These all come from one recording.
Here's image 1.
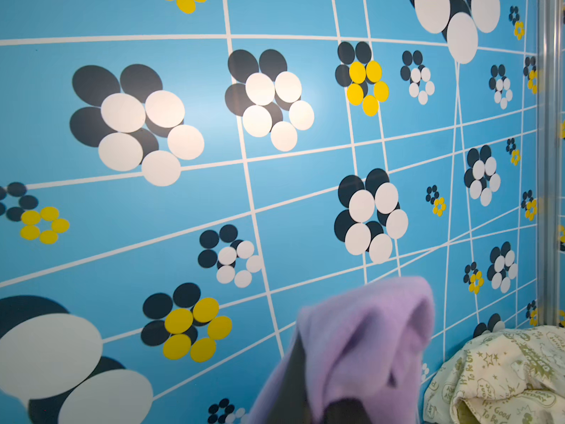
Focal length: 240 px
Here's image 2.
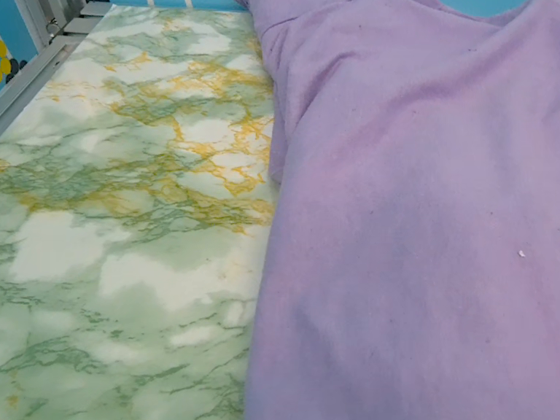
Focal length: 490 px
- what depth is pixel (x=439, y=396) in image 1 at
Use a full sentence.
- In camera coordinates, pixel (x=439, y=396) in image 1 has a depth of 476 mm.
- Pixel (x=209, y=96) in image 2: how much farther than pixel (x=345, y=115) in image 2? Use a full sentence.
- Relative to the camera, pixel (x=209, y=96) in image 2 is deeper than pixel (x=345, y=115) in image 2 by 82 mm.
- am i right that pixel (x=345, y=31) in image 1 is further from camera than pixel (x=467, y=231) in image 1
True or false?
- False
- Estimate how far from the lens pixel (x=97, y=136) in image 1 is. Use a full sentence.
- Pixel (x=97, y=136) in image 1 is at a depth of 295 mm.
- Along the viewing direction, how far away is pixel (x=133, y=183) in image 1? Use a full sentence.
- Seen from the camera, pixel (x=133, y=183) in image 1 lies at a depth of 311 mm.
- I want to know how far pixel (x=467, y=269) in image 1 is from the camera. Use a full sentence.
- Looking through the camera, pixel (x=467, y=269) in image 1 is about 511 mm away.
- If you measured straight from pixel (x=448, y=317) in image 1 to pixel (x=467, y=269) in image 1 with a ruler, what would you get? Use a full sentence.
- The real-world distance between pixel (x=448, y=317) in image 1 and pixel (x=467, y=269) in image 1 is approximately 113 mm.
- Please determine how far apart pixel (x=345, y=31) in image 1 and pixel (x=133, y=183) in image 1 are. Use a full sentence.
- The 3D distance between pixel (x=345, y=31) in image 1 and pixel (x=133, y=183) in image 1 comes to 366 mm.
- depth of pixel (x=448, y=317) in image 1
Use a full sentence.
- The camera is separated from pixel (x=448, y=317) in image 1 by 516 mm.
